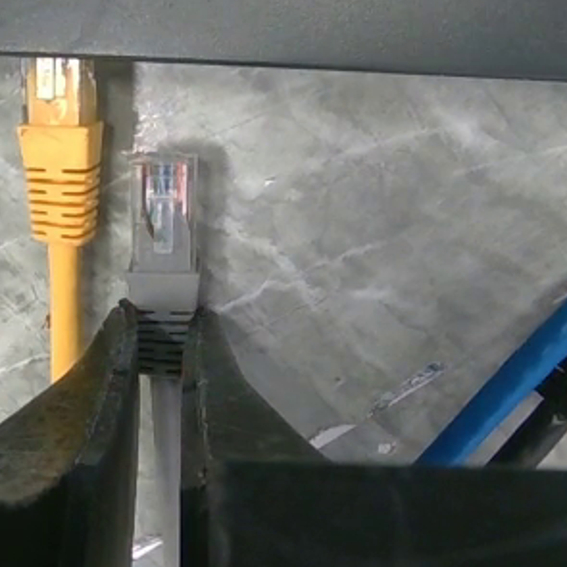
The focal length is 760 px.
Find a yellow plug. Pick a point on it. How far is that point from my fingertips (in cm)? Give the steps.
Where the fingertips would meet: at (163, 328), depth ≈ 14.9 cm
Yellow plug: at (64, 133), depth ≈ 13.2 cm
Forward = object depth - fingertip depth = 13.2 - 14.9 = -1.7 cm
Right of the fingertips ≈ -1.7 cm
Down from the fingertips ≈ -3.6 cm
Straight-line distance = √(forward² + right² + down²) = √((-1.7)² + (-1.7)² + (-3.6)²) = 4.3 cm
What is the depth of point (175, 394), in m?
0.099
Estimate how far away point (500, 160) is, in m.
0.134
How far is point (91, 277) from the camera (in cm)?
15.4
